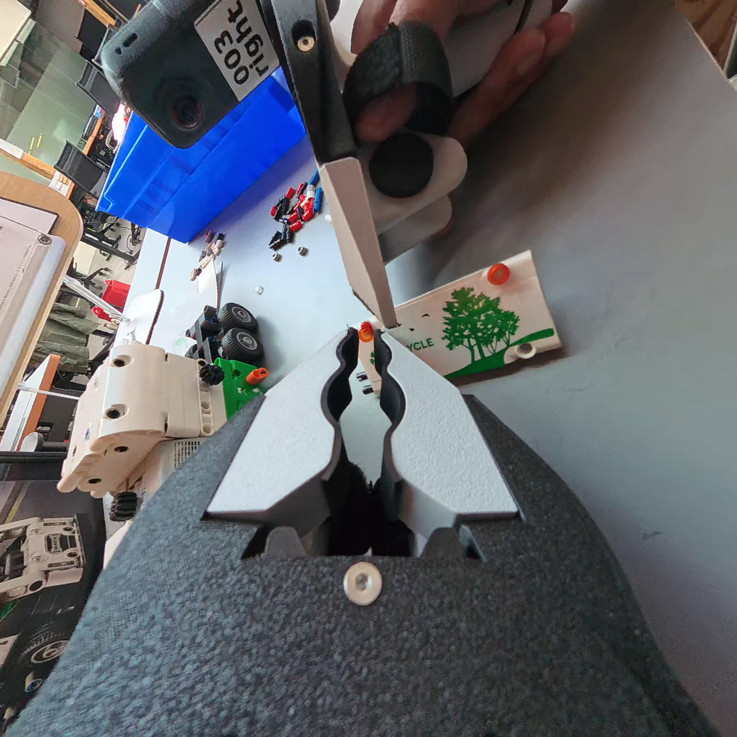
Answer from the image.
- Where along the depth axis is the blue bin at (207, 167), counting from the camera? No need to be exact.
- 34 cm.
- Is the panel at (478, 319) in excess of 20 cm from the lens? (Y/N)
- N
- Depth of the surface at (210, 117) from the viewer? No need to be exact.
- Depth: 17 cm.
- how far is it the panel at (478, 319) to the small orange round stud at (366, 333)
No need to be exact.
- ~5 cm
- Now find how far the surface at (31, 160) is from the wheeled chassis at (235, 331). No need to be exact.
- 683 cm or so.
